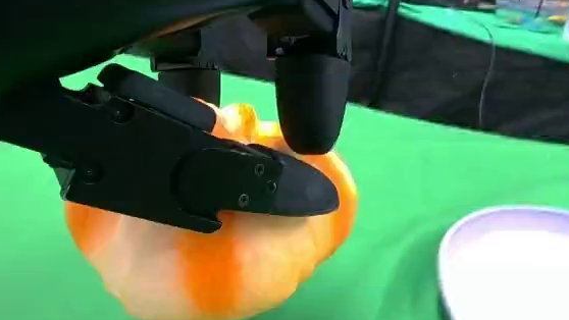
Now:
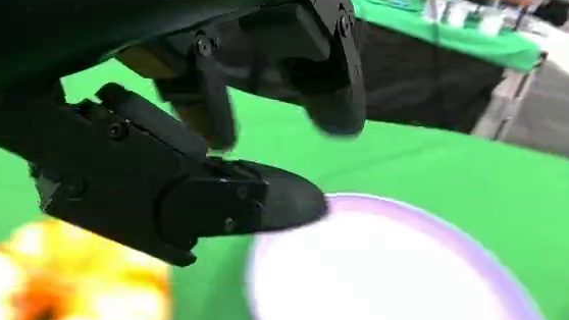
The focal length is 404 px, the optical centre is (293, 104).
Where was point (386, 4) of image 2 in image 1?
[516, 27]
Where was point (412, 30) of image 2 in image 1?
[552, 52]
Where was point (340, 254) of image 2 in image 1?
[537, 277]
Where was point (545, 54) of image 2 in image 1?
out of view
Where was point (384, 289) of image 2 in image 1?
out of view
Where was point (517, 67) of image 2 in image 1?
out of view
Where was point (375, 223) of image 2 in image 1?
out of view
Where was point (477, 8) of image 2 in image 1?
out of view
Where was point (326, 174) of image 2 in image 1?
[490, 191]
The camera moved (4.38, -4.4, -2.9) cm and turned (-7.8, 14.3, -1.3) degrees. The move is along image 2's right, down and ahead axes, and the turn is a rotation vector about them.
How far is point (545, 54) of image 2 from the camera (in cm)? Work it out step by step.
Match in image 1: out of view, so can't triangulate
Depth ≈ 97.8 cm
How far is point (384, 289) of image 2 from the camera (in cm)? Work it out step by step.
Match in image 1: out of view, so can't triangulate
Depth ≈ 28.6 cm
